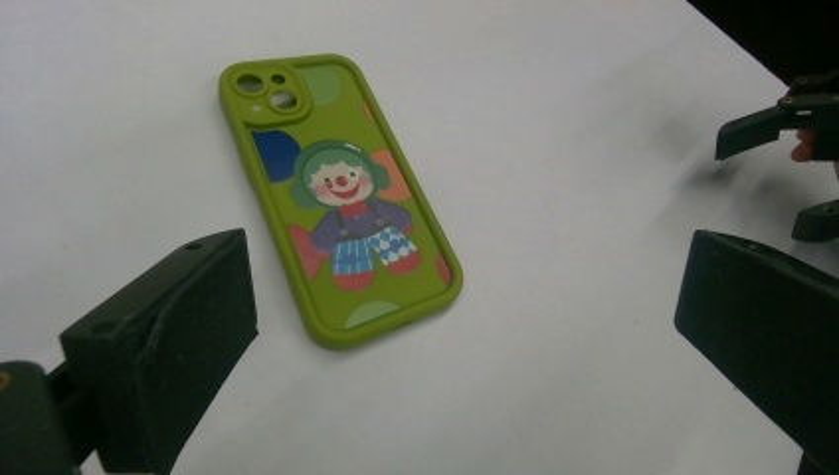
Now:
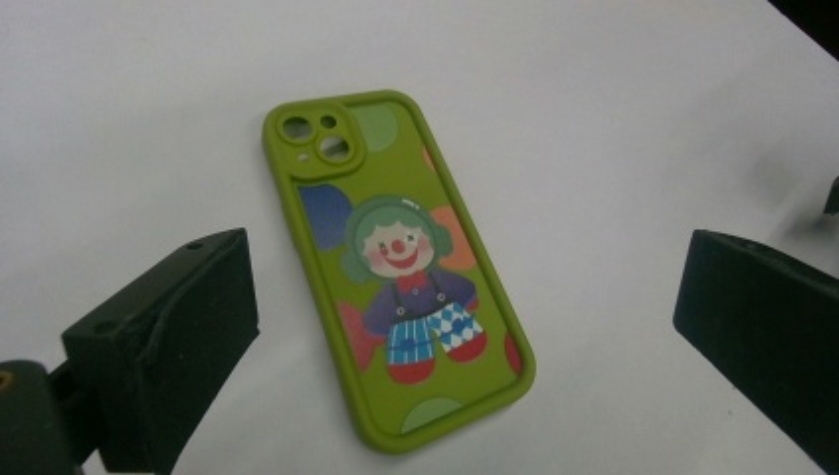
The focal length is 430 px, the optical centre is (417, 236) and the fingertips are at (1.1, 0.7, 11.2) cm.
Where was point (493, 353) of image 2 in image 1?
[426, 267]
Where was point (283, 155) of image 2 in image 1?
[238, 105]
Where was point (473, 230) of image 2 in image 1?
[408, 169]
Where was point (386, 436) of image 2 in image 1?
[333, 330]
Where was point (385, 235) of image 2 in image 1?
[329, 171]
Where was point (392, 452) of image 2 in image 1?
[339, 347]
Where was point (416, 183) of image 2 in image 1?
[357, 130]
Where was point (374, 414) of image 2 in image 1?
[322, 314]
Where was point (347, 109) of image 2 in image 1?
[294, 69]
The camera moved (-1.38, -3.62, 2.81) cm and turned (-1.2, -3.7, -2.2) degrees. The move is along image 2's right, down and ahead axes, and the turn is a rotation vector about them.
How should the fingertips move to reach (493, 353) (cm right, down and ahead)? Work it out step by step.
Match in image 1: (426, 267)
Lens distortion: small
With the camera's turn undone = (426, 267) rotated by (1.2, 3.7, 2.2) degrees = (453, 259)
Parallax in y = 259 - 353 = -94 px
Pixels from centre = 259 - 236 = 23 px
Depth = (focal length * move down - pixels from centre * move ahead) / parallax = (430 * (-3.62) - 23 * 2.81) / (-94) = (-1556.6 - 64.63) / (-94) = -1621.23 / (-94) = 17.2 cm
Right of the camera = (x - centre x) * depth / focal length = (493 - 417) * 17.2 / 430 = 3.0 cm
Down from the camera = (y - centre y) * depth / focal length = (353 - 236) * 17.2 / 430 = 4.7 cm
From the fingertips = (right, down, depth) - fingertips = (3.0, 4.7, 17.2) - (1.1, 0.7, 11.2) = (1.9, 4.0, 6.0) cm
Between the fingers? no
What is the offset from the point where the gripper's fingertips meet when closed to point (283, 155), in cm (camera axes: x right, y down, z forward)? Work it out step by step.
Match in image 1: (238, 105)
Lens distortion: small
With the camera's turn undone = (238, 105) rotated by (1.2, 3.7, 2.2) degrees = (274, 92)
Parallax in y = 92 - 155 = -63 px
Pixels from centre = 92 - 236 = -144 px
Depth = (focal length * move down - pixels from centre * move ahead) / parallax = (430 * (-3.62) - (-144) * 2.81) / (-63) = (-1556.6 - (-404.64)) / (-63) = -1151.96 / (-63) = 18.3 cm
Right of the camera = (x - centre x) * depth / focal length = (283 - 417) * 18.3 / 430 = -5.7 cm
Down from the camera = (y - centre y) * depth / focal length = (155 - 236) * 18.3 / 430 = -3.4 cm
From the fingertips = (right, down, depth) - fingertips = (-5.7, -3.4, 18.3) - (1.1, 0.7, 11.2) = (-6.8, -4.1, 7.1) cm
Between the fingers? no
